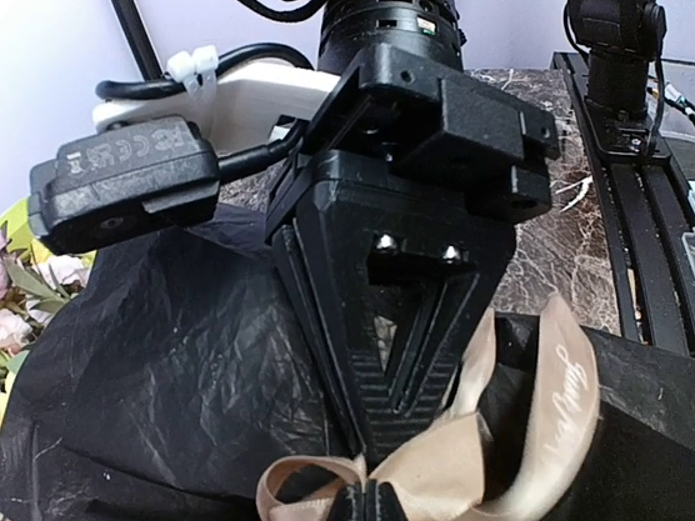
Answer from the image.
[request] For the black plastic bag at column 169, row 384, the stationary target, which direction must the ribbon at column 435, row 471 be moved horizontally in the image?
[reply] left
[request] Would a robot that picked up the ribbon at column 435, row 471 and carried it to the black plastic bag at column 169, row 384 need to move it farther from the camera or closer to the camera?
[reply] farther
